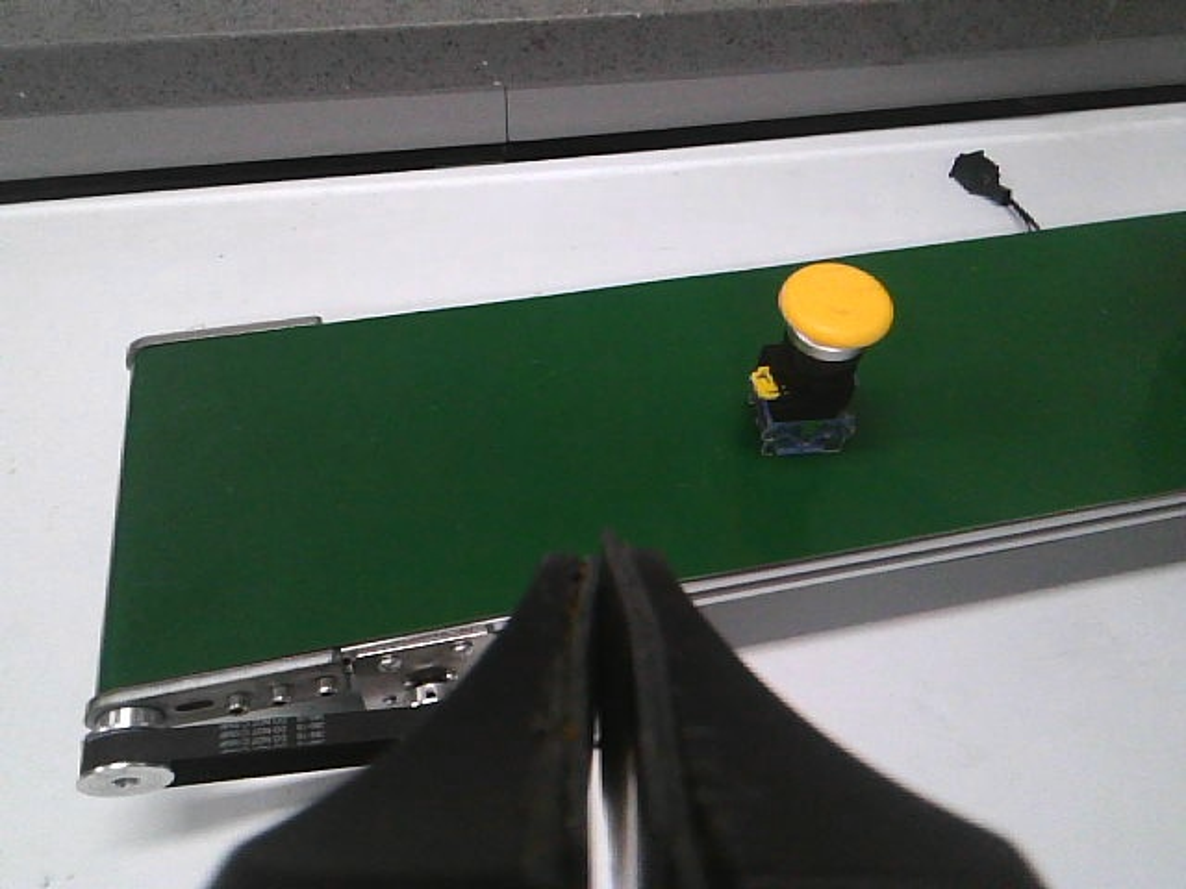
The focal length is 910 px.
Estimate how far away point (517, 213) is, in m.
0.541
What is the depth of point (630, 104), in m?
0.558
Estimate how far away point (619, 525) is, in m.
0.338
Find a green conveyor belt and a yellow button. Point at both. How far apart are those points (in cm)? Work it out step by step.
Green conveyor belt: at (360, 480), depth: about 34.5 cm
Yellow button: at (829, 300), depth: about 31.5 cm
Gap in the image plane: about 18.2 cm
Depth gap = 34.5 - 31.5 = 3.0 cm
Distance = sqrt(gap in the image plane^2 + depth gap^2) = sqrt(18.2^2 + 3.0^2) = 18.4 cm
